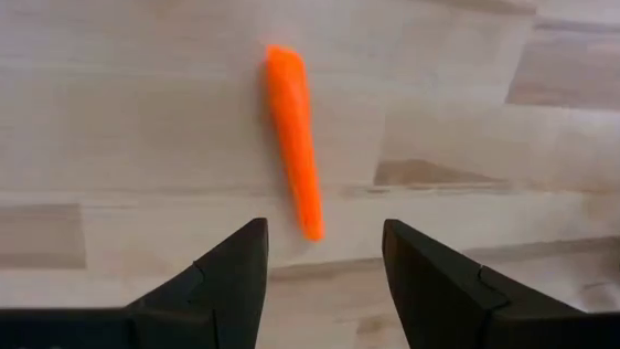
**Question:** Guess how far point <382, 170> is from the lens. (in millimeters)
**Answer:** ~175 millimeters

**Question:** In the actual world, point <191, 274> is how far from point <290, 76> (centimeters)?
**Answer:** ~8.6 centimeters

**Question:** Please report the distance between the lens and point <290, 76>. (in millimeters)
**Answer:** ~132 millimeters

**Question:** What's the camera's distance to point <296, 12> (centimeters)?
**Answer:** ~13.1 centimeters

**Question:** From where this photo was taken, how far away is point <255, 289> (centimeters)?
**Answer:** ~8.4 centimeters

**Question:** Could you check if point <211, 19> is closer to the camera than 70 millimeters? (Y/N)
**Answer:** N

